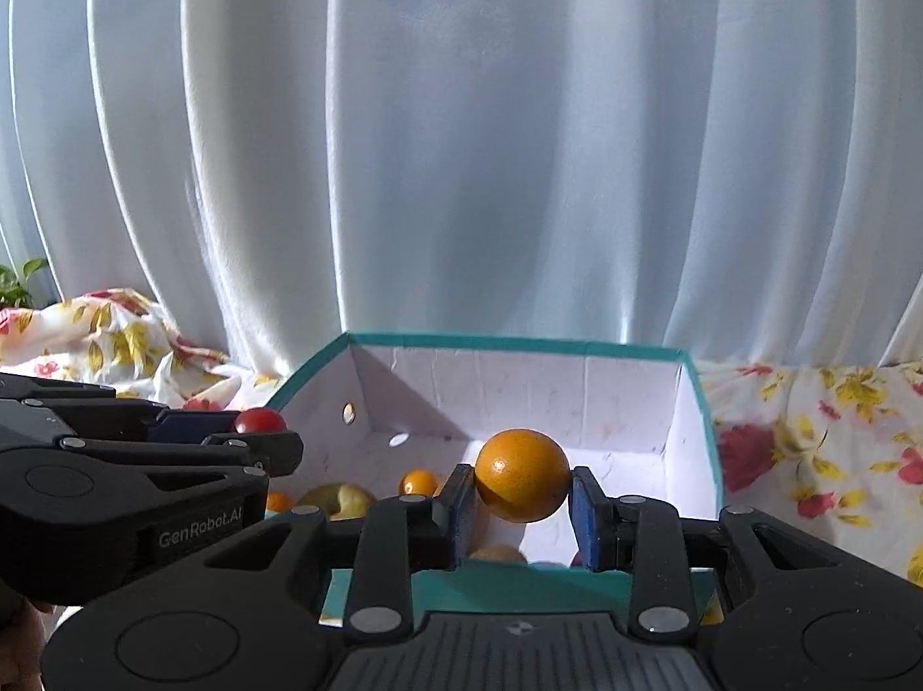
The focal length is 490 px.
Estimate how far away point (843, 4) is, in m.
0.285
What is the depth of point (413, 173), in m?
0.414
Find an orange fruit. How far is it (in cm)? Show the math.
Location: (522, 472)
Endpoints: (475, 476), (570, 476)
Apparent size = 570 - 475 = 95 px
Real size ~ 2.5 cm
Distance = focal length * real size / apparent size = 490 * 2.5 / 95 = 12.9 cm
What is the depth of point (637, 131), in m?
0.389
